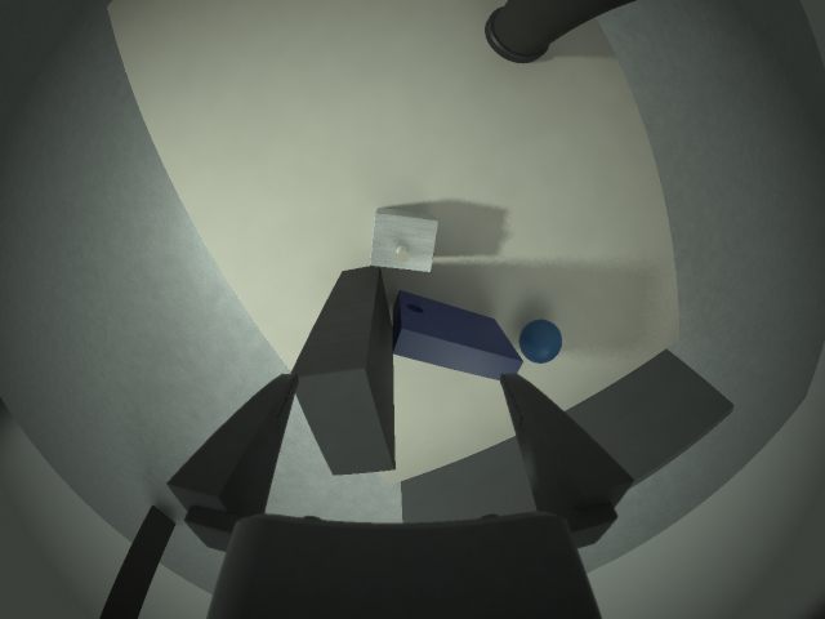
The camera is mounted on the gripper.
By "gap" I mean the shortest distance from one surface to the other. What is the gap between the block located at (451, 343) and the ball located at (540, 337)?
roughly 4 centimeters
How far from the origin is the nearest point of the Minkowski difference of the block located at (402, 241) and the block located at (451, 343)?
roughly 5 centimeters
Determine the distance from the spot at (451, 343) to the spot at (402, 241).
roughly 12 centimeters
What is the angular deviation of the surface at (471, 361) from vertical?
roughly 90°
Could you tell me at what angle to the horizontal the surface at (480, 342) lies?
roughly 90°
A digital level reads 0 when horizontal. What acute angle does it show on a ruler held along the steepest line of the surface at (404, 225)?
roughly 0°
